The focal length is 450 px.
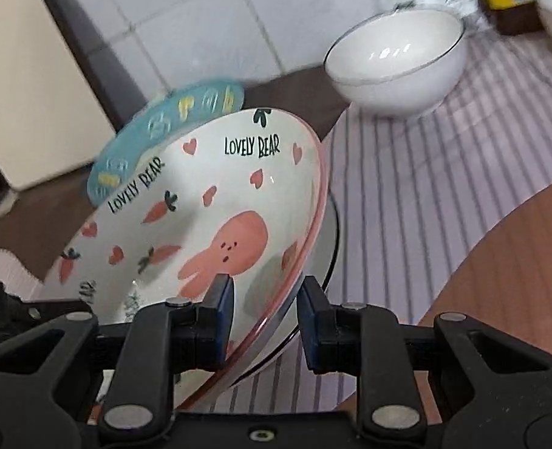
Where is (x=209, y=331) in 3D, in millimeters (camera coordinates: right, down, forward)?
(-15, 24, 98)

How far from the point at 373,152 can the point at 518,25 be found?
8.03 inches

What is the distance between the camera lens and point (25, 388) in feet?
0.197

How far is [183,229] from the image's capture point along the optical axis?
232 millimetres

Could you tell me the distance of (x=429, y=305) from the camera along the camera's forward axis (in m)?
0.226

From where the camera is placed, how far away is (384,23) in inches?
14.28

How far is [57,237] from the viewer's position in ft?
1.575

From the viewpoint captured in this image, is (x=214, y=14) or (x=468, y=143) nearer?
(x=468, y=143)

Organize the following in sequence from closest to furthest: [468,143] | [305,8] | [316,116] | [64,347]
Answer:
[64,347] < [468,143] < [316,116] < [305,8]

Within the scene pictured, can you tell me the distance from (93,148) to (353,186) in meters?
0.388

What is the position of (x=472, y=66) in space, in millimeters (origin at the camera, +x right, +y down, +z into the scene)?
(177, -137, 356)

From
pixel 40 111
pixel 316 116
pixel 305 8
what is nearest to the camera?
pixel 316 116

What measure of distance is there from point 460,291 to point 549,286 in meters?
0.048

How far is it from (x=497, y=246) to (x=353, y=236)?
0.093 metres

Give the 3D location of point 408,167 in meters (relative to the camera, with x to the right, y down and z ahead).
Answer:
(0.094, -0.039, 0.308)

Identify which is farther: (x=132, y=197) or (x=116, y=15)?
(x=116, y=15)

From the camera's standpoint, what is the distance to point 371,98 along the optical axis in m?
0.316

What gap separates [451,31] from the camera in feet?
1.043

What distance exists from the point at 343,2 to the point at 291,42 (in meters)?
0.078

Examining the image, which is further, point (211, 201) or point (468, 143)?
point (468, 143)

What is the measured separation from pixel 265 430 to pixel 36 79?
0.585 m

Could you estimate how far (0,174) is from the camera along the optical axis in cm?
69.4

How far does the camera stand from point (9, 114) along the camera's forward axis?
55.3 centimetres
